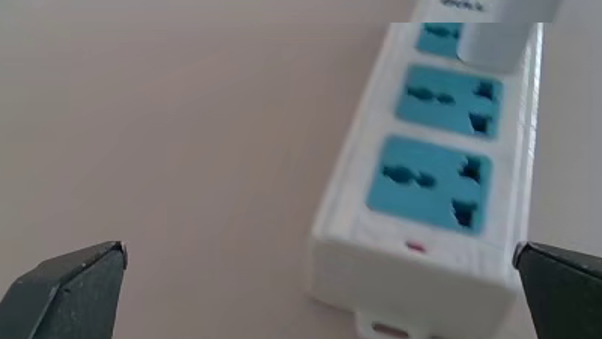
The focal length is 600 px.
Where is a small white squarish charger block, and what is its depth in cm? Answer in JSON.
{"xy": [419, 229], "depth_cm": 15.9}
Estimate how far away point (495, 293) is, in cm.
15.4
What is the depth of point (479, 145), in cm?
17.9
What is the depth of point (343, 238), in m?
0.158
